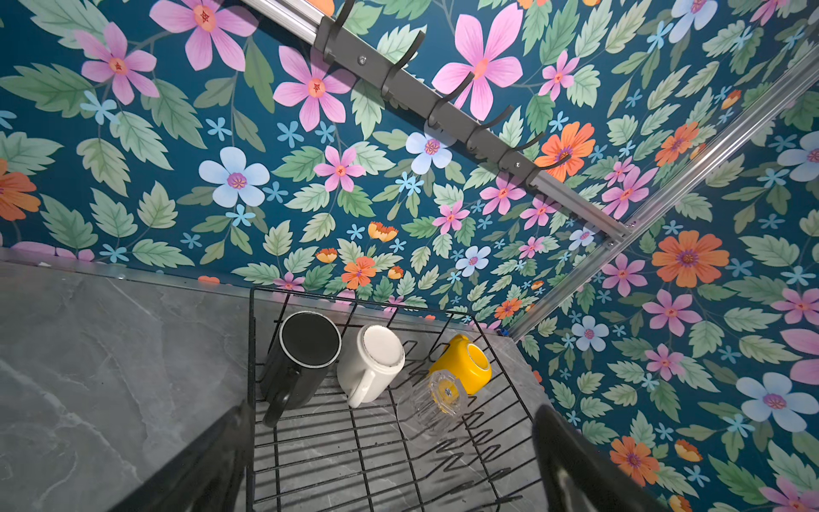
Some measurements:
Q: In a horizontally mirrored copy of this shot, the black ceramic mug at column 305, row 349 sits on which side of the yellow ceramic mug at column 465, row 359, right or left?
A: right
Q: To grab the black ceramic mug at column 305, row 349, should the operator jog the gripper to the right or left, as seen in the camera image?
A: left
